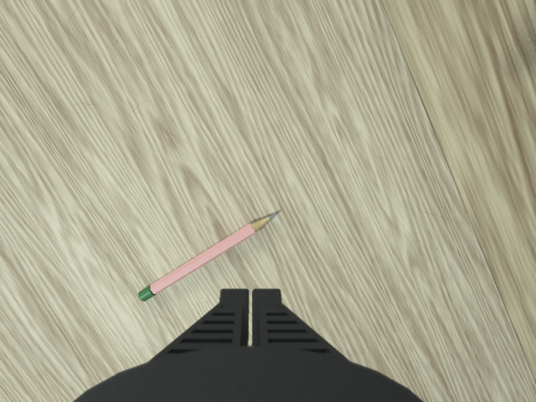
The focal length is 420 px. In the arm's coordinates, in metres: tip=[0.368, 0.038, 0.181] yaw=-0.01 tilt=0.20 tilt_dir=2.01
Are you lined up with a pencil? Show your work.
Pencil: at (203, 259)
Where the gripper would land: (271, 186)
Error right in the picture ≈ -0.043 m
Error up in the picture ≈ -0.047 m
Picture right, in the arm's axes = (cos(yaw), sin(yaw)) = (cos(-0.01), sin(-0.01)) = (1.000, -0.010)
Picture up, in the arm's axes = (-sin(yaw), cos(yaw)) = (0.010, 1.000)
Move = error right × picture right + error up × picture up = -0.043 × (1.000, -0.010) + (-0.047) × (0.010, 1.000) = (-0.043, -0.047) m
Target = tip + move = (0.368, 0.038) + (-0.043, -0.047) = (0.325, -0.009) m
Distance to move = √((-0.043)² + (-0.047)²) = 0.064 m
Lined up (within 0.02 m)? 0.064 ≥ 0.02, so no
